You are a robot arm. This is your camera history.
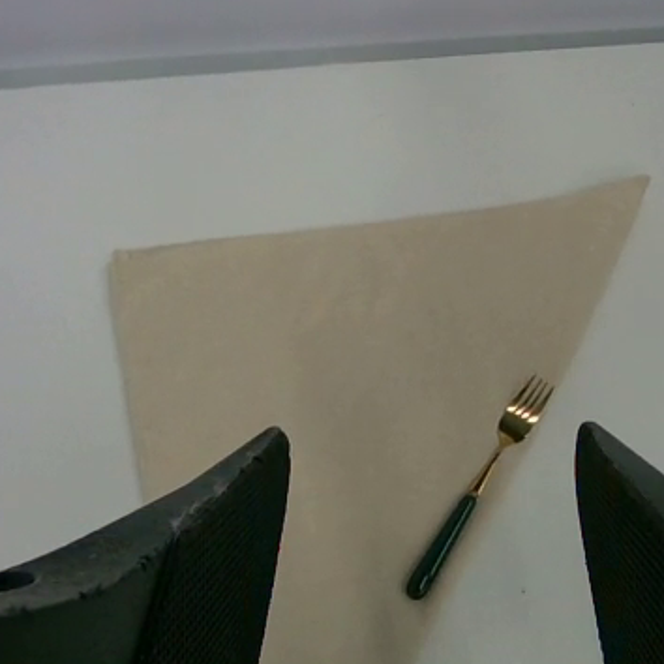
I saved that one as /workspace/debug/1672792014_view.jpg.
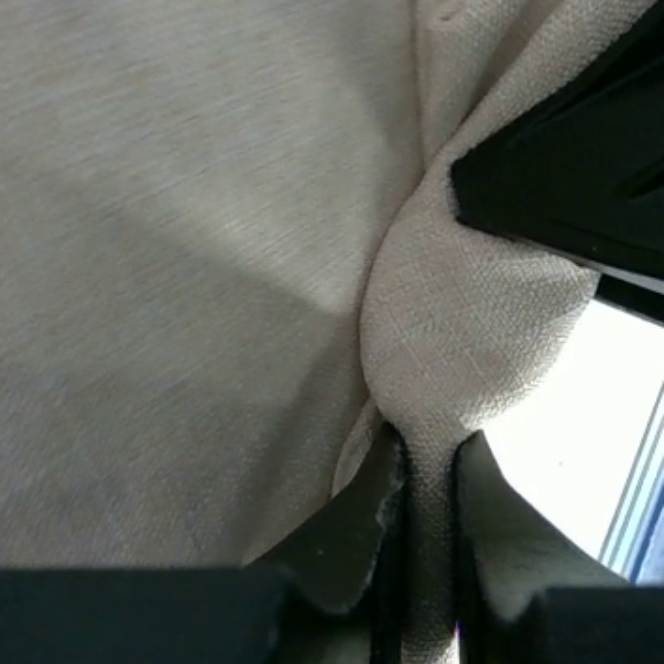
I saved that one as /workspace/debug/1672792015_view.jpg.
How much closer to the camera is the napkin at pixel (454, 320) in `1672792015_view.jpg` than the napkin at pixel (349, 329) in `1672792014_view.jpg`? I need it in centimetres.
45.6
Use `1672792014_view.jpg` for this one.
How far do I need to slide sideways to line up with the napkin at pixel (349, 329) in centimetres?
6.5 to the left
